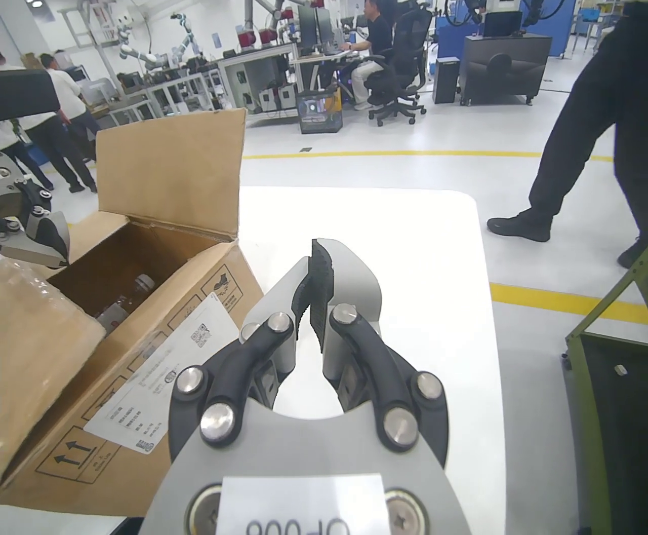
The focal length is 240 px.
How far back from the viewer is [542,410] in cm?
68.5

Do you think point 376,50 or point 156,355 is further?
point 376,50

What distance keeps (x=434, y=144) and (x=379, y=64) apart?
1073mm

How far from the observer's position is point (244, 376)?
0.07 metres

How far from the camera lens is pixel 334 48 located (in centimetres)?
274.0

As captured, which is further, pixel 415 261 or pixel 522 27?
pixel 522 27

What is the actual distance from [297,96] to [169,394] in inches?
120.83

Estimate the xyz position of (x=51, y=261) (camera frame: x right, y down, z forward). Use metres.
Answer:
(-0.264, 0.003, 0.230)

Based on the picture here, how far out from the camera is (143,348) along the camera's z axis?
7.10 inches

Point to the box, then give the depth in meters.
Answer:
(100, 384), 0.158 meters

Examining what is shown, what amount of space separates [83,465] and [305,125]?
3.09 meters

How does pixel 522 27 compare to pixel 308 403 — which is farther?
pixel 522 27

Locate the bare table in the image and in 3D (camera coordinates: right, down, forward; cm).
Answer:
(405, 227), at (17.2, -5.9, 45.3)

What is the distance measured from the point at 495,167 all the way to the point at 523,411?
169.8cm

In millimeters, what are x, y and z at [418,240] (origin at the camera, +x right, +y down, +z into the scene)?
(184, -31, 423)

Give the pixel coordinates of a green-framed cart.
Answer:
[608, 380]

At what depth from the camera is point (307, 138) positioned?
271.2 centimetres

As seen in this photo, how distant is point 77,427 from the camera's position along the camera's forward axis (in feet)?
0.49

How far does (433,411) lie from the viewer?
61 mm

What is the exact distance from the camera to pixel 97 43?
3795 mm

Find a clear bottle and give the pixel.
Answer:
(138, 287)
